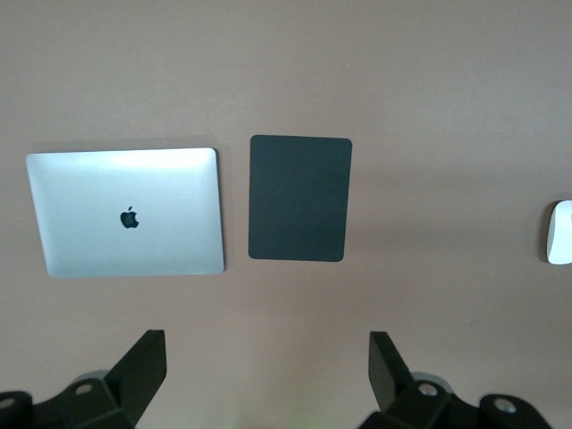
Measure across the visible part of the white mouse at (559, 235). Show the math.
Physical size ~ 10.9 cm
Endpoints: (559, 202), (559, 264)
Apparent size = 264 - 202 = 62 px
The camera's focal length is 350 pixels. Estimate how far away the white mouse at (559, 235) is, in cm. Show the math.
Distance = focal length * physical size / apparent size = 350 * 10.9 / 62 = 61.5 cm
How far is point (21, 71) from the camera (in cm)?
52.7
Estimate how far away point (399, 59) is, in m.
0.534
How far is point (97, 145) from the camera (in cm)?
55.3
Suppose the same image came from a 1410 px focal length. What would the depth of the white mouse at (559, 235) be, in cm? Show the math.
Distance = focal length * physical size / apparent size = 1410 * 10.9 / 62 = 247.9 cm
